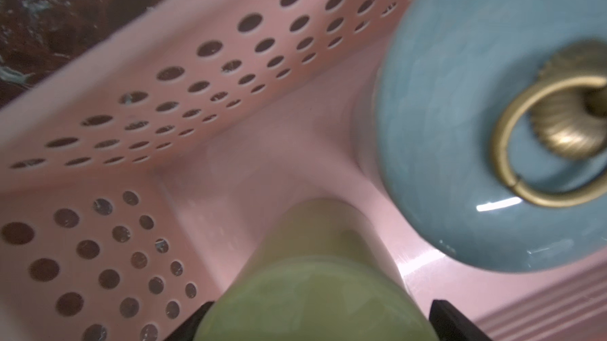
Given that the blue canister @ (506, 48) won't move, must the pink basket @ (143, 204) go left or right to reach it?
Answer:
right
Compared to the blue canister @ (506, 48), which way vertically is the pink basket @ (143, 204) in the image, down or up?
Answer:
down
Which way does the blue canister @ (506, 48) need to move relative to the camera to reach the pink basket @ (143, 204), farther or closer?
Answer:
farther
